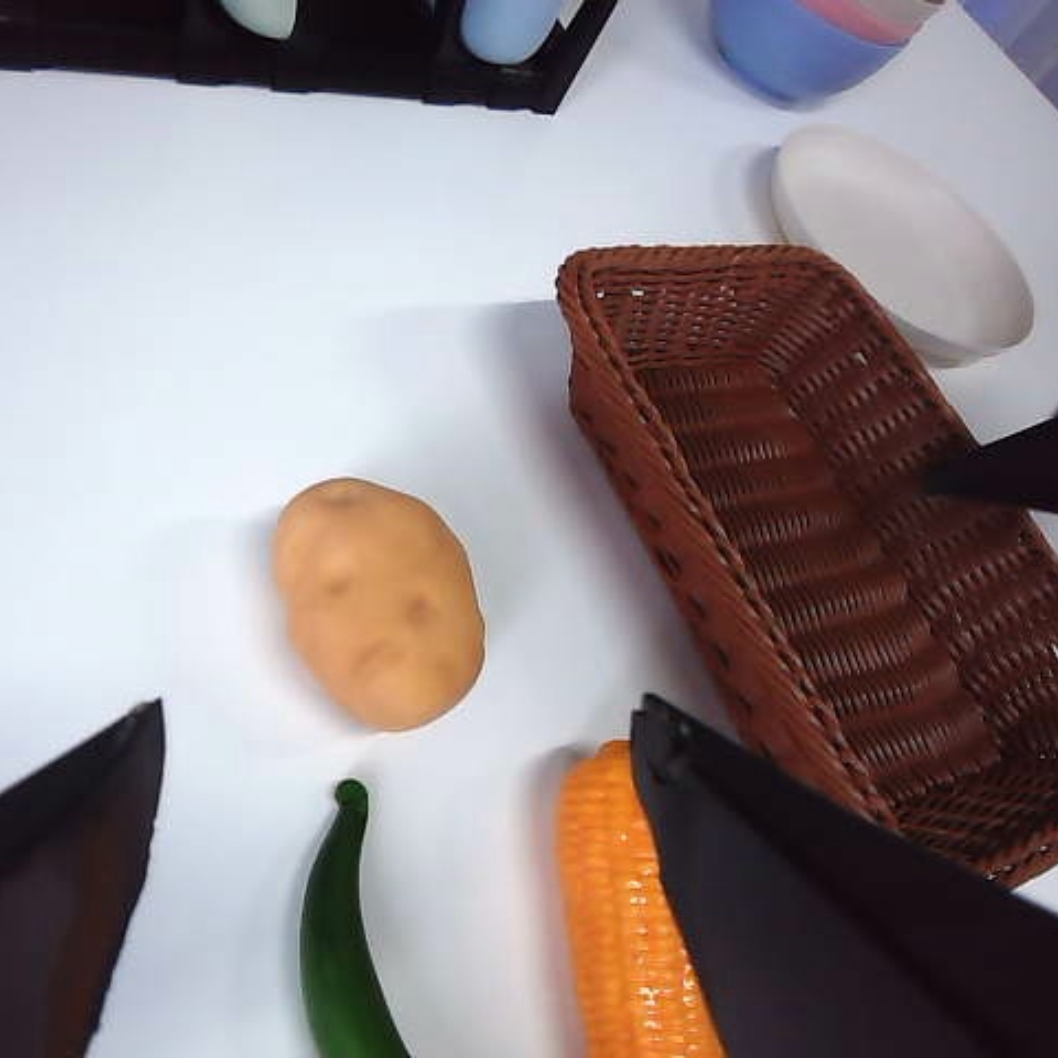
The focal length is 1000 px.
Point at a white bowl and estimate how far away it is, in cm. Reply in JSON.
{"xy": [900, 232], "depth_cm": 69.3}
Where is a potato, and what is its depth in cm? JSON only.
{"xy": [378, 600], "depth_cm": 31.3}
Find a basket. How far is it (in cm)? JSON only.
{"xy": [781, 505], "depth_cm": 47.8}
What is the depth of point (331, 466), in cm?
41.8
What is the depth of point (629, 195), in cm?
61.0
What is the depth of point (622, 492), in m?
0.45
